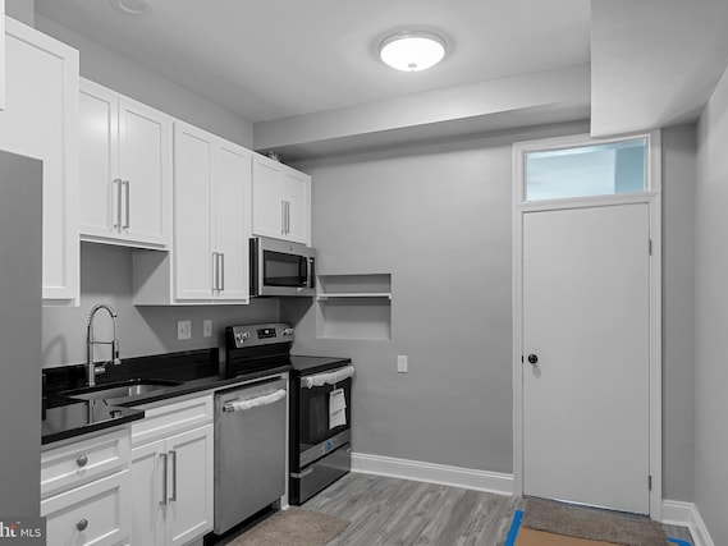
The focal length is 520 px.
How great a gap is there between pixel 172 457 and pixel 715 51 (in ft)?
9.95

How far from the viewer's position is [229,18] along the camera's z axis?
266 cm

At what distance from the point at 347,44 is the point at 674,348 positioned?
2.70 metres

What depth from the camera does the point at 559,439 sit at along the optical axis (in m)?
3.46

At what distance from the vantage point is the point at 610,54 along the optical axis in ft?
7.06

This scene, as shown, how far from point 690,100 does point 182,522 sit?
3.43m

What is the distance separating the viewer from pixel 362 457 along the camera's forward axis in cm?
410

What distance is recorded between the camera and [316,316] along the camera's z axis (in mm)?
4327

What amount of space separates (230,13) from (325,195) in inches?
73.9

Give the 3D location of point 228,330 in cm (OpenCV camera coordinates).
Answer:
(-97, 41, 370)

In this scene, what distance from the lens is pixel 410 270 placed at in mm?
4002

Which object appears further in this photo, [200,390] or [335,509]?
[335,509]

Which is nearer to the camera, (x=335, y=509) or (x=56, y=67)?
(x=56, y=67)

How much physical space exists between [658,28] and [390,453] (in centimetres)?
324

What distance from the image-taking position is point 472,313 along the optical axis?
3784 millimetres

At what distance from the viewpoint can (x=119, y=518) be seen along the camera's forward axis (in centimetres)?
211

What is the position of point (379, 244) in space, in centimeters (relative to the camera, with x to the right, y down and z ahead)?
(12, -22, 412)

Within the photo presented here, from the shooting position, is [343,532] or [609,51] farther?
[343,532]

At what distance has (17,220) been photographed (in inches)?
54.2

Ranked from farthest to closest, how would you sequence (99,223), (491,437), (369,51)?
(491,437) > (369,51) > (99,223)

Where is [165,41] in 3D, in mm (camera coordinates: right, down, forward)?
(-1105, -1291, 2890)

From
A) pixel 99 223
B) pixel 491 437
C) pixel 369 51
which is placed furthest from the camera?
pixel 491 437

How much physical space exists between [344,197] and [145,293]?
5.96 feet
